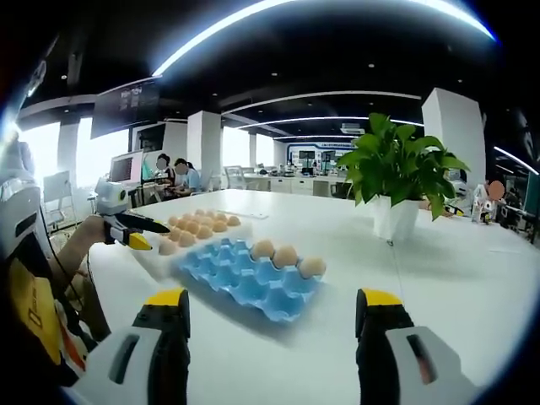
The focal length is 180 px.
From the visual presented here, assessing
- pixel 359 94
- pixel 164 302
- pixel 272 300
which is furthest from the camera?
pixel 359 94

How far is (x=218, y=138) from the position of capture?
461.2 cm

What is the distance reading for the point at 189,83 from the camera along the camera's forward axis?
8.262 ft

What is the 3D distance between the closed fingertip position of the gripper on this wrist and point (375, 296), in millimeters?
66

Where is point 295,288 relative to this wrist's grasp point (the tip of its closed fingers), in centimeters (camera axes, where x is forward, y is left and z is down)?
(11.5, -2.2, 6.2)

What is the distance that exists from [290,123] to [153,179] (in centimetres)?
467.0

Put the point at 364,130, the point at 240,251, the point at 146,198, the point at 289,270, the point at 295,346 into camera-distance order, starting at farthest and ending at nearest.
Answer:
the point at 364,130 → the point at 146,198 → the point at 240,251 → the point at 289,270 → the point at 295,346

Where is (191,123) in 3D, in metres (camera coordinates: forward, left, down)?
(4.120, 2.221, -2.346)

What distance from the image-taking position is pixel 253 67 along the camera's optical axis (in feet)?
7.446

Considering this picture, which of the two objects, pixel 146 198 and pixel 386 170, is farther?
pixel 146 198

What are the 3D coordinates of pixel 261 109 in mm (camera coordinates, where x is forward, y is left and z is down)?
(4354, 298, -2751)

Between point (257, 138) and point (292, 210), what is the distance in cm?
533.0

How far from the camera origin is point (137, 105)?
73.4 cm

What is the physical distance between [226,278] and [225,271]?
1.1cm

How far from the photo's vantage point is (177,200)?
1020mm

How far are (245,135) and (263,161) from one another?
1088mm

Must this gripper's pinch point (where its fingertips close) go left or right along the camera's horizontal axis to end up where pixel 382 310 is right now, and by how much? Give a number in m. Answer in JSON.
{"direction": "right", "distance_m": 0.047}

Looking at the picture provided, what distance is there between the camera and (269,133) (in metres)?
5.605

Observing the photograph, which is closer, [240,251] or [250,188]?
[240,251]

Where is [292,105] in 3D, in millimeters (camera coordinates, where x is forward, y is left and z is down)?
(4084, -512, -2702)

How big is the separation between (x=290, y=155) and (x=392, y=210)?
5.695m

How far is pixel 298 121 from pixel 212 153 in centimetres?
284.0

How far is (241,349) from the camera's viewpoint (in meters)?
0.153

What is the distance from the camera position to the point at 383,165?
1.181ft

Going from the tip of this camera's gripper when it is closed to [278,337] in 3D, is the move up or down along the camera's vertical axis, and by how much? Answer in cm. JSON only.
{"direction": "down", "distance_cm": 10.0}

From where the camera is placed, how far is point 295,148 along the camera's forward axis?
561.9 cm

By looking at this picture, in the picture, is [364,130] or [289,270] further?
[364,130]
